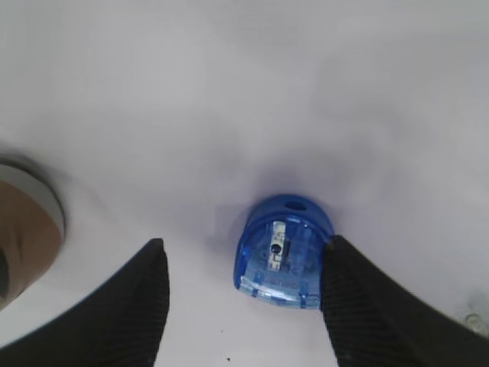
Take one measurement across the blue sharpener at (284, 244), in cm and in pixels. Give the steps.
Physical size: about 4.1 cm
Edge pixels: (273, 303), (294, 195)
Size in pixels = sqrt((294 - 273)^2 + (303 - 195)^2) = 110 px
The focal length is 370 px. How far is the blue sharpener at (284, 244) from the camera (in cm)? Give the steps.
Depth = focal length * physical size / size in pixels = 370 * 4.1 / 110 = 13.8 cm
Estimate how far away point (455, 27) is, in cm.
11.6
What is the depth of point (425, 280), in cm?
14.3
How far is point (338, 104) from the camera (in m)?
0.129
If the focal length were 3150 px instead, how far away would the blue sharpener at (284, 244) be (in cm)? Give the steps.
Depth = focal length * physical size / size in pixels = 3150 * 4.1 / 110 = 117.4 cm
